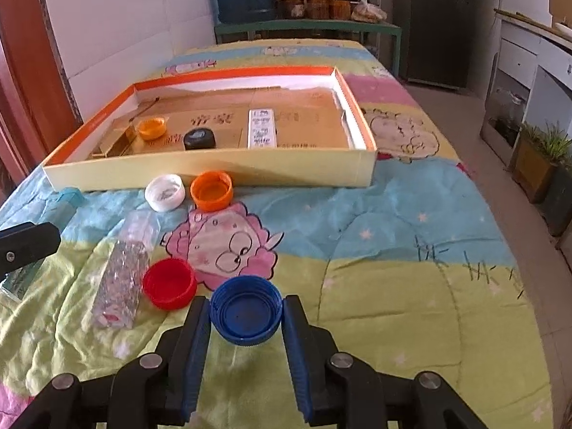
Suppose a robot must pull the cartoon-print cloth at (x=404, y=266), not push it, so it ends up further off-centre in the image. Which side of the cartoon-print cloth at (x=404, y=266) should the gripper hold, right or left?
Right
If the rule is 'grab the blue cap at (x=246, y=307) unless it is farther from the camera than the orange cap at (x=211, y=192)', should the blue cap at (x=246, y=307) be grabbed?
Yes
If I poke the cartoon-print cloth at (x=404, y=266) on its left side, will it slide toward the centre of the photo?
No
